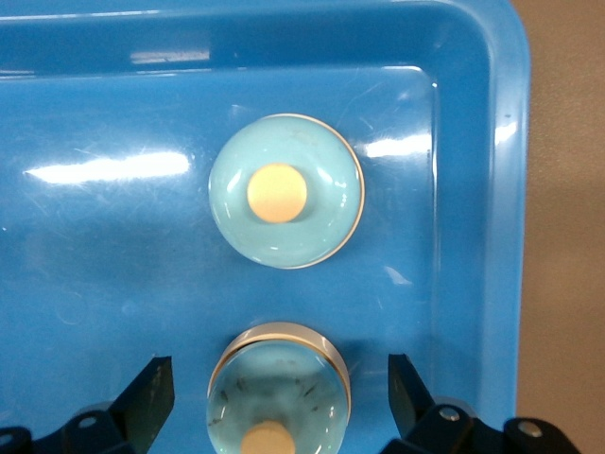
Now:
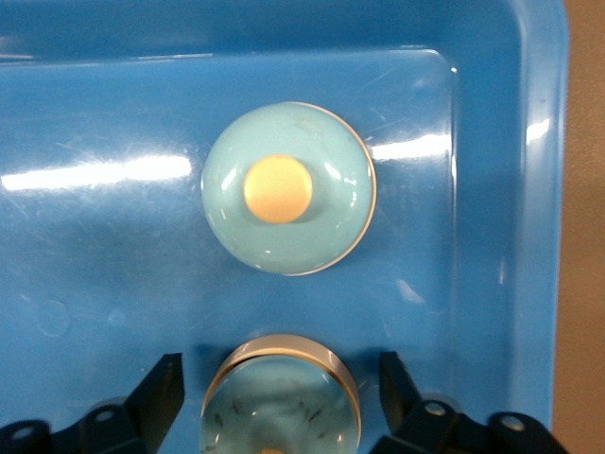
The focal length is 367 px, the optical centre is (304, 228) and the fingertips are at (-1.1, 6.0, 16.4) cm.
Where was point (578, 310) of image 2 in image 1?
[544, 300]
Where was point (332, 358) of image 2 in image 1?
[325, 343]
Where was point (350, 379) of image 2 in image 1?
[341, 362]
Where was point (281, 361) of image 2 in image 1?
[279, 345]
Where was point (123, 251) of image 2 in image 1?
[136, 247]
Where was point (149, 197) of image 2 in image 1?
[160, 198]
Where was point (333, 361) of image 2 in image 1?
[326, 346]
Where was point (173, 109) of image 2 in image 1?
[181, 118]
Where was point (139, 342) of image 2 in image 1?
[150, 330]
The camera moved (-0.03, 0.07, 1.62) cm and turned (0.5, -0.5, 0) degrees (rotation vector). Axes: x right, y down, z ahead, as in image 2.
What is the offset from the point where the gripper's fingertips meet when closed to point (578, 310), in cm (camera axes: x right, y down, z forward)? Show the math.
Match in image 1: (544, 300)
Lens distortion: small
Without the rotation = (544, 300) rotated by (-0.5, 0.5, 0) degrees = (549, 304)
Parallax in x = 549 - 578 = -29 px
Pixels from centre = 549 - 304 = 245 px
Depth = (focal length * move right - pixels from centre * move ahead) / parallax = (367 * (-0.03) - 245 * 1.62) / (-29) = (-11.01 - 396.9) / (-29) = -407.91 / (-29) = 14.1 cm
Right of the camera = (x - centre x) * depth / focal length = (578 - 304) * 14.1 / 367 = 10.5 cm
Down from the camera = (y - centre y) * depth / focal length = (310 - 228) * 14.1 / 367 = 3.2 cm
From the fingertips = (right, down, depth) - fingertips = (10.5, 3.2, 14.1) - (-1.1, 6.0, 16.4) = (11.6, -2.8, -2.3) cm
Would closing now pinch that exact spot? no
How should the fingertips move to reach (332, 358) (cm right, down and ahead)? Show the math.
Match in image 1: (325, 343)
Lens distortion: small
Without the rotation = (325, 343) rotated by (-0.5, 0.5, 0) degrees = (328, 347)
Parallax in y = 347 - 358 = -11 px
Pixels from centre = 347 - 228 = 119 px
Depth = (focal length * move down - pixels from centre * move ahead) / parallax = (367 * 0.07 - 119 * 1.62) / (-11) = (25.69 - 192.78) / (-11) = -167.09 / (-11) = 15.2 cm
Right of the camera = (x - centre x) * depth / focal length = (332 - 304) * 15.2 / 367 = 1.2 cm
Down from the camera = (y - centre y) * depth / focal length = (358 - 228) * 15.2 / 367 = 5.4 cm
From the fingertips = (right, down, depth) - fingertips = (1.2, 5.4, 15.2) - (-1.1, 6.0, 16.4) = (2.3, -0.6, -1.2) cm
Would closing now pinch that exact spot? maybe
